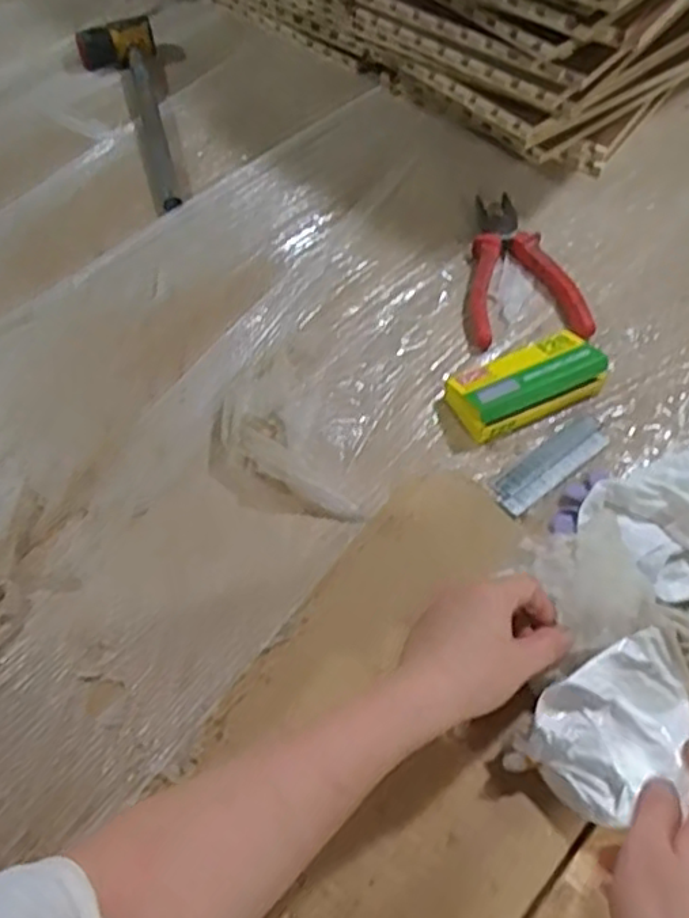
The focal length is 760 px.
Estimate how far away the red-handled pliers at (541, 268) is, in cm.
73.4
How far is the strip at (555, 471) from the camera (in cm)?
62.7
